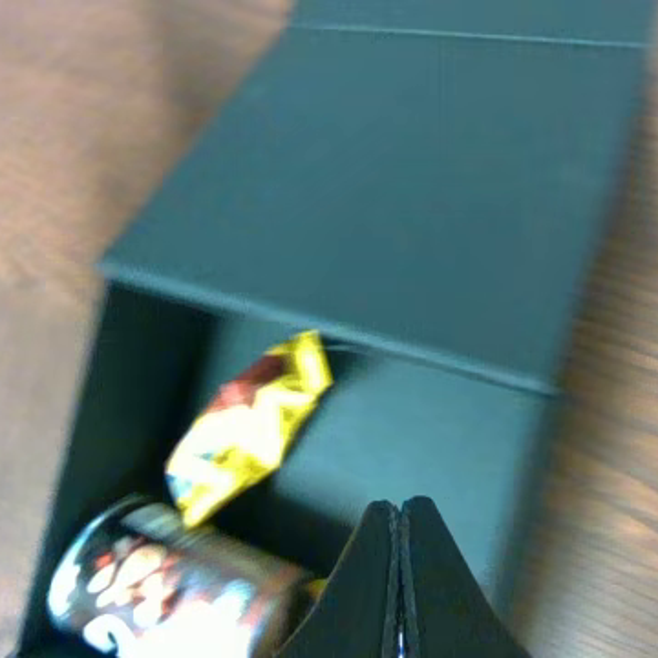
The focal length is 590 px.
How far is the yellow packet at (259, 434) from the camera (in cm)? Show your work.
Physical size ≈ 4.3 cm
Endpoints: (214, 399), (284, 454)
Apparent size = √((284 − 214)² + (454 − 399)²) = 89 px
Distance = focal length × physical size ÷ apparent size = 590 × 4.3 ÷ 89 = 28.5 cm
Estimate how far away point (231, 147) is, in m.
0.28
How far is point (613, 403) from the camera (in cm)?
25.7
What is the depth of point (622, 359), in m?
0.26
